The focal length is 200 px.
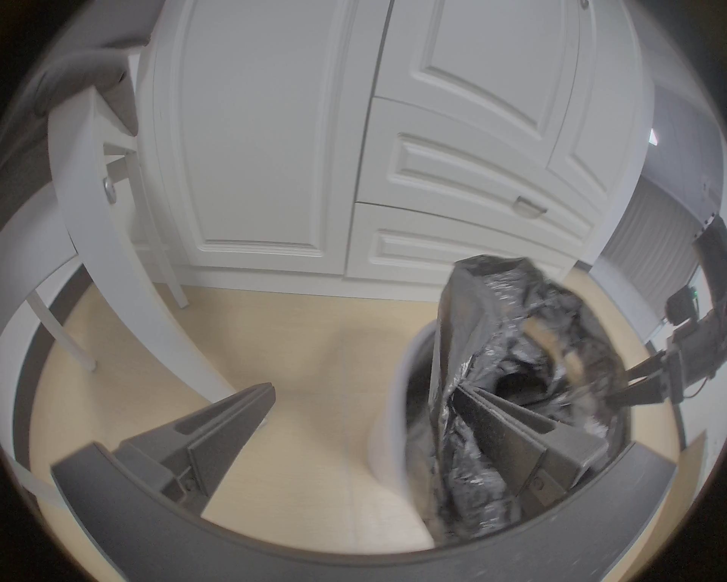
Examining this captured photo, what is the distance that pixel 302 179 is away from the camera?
307 mm

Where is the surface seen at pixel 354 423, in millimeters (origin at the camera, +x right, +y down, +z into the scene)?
(-16, 235, 310)

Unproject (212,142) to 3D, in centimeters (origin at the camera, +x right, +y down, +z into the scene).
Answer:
(-26.0, -25.7, 23.4)

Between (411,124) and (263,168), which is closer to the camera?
(411,124)

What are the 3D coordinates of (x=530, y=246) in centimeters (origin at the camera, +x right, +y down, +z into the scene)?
(46.4, -12.5, 43.4)

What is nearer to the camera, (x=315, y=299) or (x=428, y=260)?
(x=428, y=260)

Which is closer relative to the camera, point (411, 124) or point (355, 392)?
point (411, 124)

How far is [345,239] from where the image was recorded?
400 millimetres

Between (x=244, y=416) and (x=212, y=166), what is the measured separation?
16.08 inches

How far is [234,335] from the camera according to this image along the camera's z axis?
0.388 metres

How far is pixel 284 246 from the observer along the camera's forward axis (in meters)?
0.400

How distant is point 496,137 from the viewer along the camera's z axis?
0.845 feet

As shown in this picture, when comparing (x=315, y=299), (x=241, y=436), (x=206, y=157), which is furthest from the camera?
(x=315, y=299)

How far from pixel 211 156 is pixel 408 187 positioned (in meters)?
0.364

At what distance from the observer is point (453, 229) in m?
0.397

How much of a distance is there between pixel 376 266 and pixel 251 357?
34.2cm

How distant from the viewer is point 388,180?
321mm

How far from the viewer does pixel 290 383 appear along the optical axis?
0.343 metres

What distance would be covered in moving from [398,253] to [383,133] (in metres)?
0.244

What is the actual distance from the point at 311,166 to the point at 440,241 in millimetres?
307

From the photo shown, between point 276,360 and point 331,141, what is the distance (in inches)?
16.40

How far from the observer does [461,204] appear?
1.170ft

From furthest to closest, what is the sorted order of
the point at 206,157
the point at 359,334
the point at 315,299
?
the point at 315,299
the point at 359,334
the point at 206,157
